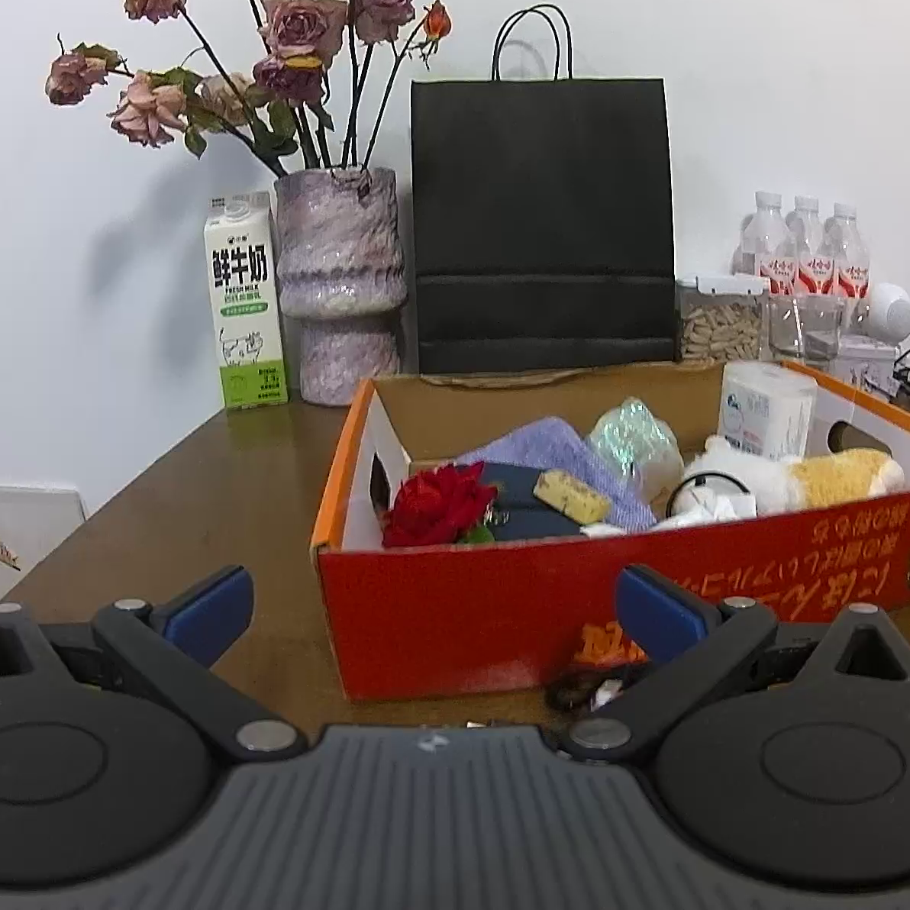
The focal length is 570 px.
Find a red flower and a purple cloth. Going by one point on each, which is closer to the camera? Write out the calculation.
Red flower: at (437, 505), depth ≈ 23.6 cm
Purple cloth: at (547, 443), depth ≈ 36.6 cm
Compare the depths: 23.6 < 36.6
Answer: red flower
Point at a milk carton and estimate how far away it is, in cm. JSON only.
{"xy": [238, 240], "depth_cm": 55.1}
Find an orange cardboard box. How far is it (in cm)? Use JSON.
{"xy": [446, 618], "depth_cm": 18.4}
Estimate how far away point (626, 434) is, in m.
0.320
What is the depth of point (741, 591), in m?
0.186
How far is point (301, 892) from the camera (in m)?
0.035
